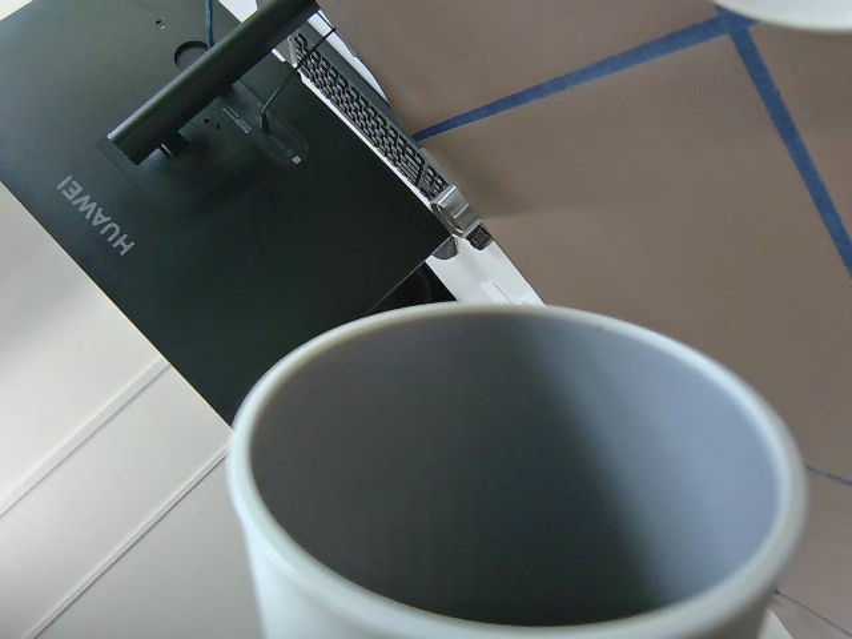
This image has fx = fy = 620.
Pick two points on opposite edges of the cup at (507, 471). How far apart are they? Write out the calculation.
True size ≈ 8.8 cm
Edges: (229, 471), (802, 471)
Size in the image = 802 - 229 = 573 px
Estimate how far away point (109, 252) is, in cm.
63.6
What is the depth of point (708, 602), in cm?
7.1
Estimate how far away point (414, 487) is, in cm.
13.7
